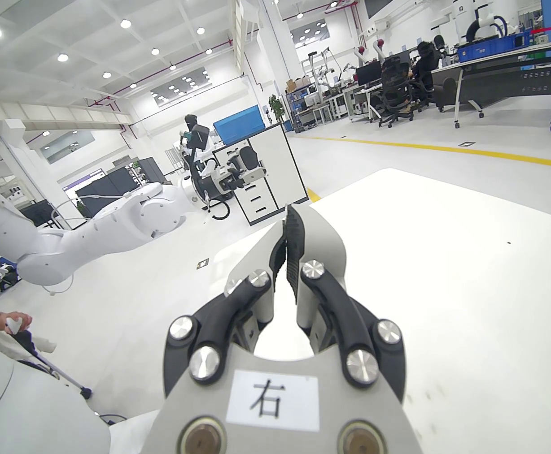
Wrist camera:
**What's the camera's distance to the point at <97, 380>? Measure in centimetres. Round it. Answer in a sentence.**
The distance between the lens and the point at <97, 380> is 140 centimeters.

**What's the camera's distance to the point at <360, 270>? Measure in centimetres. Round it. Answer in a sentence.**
The distance between the lens and the point at <360, 270> is 36 centimeters.

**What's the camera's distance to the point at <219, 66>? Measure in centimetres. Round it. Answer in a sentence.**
The distance between the lens and the point at <219, 66> is 509 centimeters.

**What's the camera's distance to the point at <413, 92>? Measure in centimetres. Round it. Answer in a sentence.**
The distance between the lens and the point at <413, 92> is 319 centimeters.

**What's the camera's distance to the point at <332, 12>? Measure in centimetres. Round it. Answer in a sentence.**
The distance between the lens and the point at <332, 12> is 478 centimeters.

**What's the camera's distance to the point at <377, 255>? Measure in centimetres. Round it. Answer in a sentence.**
The distance between the lens and the point at <377, 255> is 37 centimeters.

